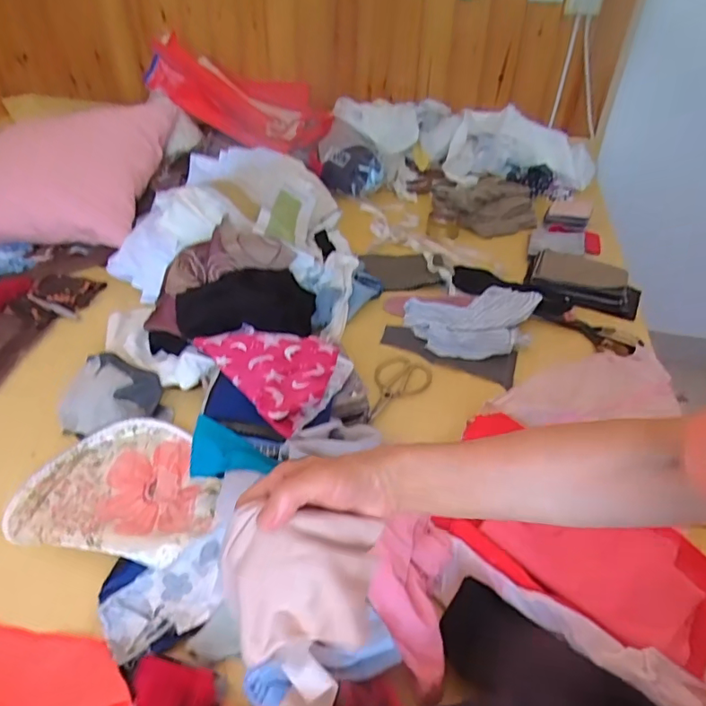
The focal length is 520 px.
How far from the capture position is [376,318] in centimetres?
92.8

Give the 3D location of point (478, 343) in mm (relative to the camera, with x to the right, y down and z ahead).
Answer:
(210, -17, 860)

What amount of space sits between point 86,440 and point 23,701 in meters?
0.327

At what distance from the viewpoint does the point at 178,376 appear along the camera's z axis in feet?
2.606

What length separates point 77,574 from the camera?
598 millimetres

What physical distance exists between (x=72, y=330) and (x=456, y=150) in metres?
0.858

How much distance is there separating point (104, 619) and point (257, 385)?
314mm

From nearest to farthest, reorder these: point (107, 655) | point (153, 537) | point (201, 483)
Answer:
point (107, 655)
point (153, 537)
point (201, 483)

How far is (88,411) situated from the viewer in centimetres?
75.2

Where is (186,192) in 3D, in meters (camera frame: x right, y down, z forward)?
(-0.321, -0.309, 0.992)

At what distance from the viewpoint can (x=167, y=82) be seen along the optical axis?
1178 mm

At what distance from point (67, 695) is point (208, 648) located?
129mm

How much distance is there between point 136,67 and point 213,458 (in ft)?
4.375

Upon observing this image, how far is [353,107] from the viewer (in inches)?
43.35

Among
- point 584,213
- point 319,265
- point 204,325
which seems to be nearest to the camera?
point 204,325

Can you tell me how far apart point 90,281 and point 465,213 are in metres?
0.766

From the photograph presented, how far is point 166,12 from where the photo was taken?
1.374 m

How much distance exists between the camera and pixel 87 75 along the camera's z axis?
1.481m

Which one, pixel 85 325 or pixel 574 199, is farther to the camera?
pixel 574 199

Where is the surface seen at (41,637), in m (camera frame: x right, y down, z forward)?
(-0.327, 0.299, 0.542)

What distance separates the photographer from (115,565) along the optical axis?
0.600 meters

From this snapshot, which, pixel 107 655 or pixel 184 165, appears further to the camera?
pixel 184 165

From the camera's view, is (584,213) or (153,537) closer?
(153,537)
